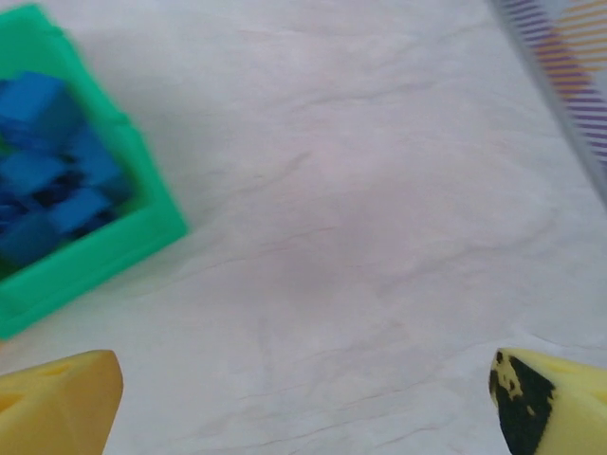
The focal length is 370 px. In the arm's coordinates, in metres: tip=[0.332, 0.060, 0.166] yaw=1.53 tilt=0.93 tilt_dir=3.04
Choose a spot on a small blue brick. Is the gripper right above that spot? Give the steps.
Small blue brick: pixel (85, 210)
Going straight down, the gripper lands at: (285, 397)
Offset right in the picture ≈ -0.128 m
Offset up in the picture ≈ 0.107 m
Picture right, in the arm's axes = (cos(yaw), sin(yaw)) = (cos(1.53), sin(1.53)) = (0.041, 0.999)
Picture up, in the arm's axes = (-sin(yaw), cos(yaw)) = (-0.999, 0.041)
Move = offset right × picture right + offset up × picture up = -0.128 × (0.041, 0.999) + 0.107 × (-0.999, 0.041) = (-0.112, -0.123) m
Goal = tip + move = (0.332, 0.060) + (-0.112, -0.123) = (0.220, -0.063) m
Length of the move = √((-0.112)² + (-0.123)²) = 0.166 m
Lined up (within 0.02 m)? 0.166 ≥ 0.02, so no
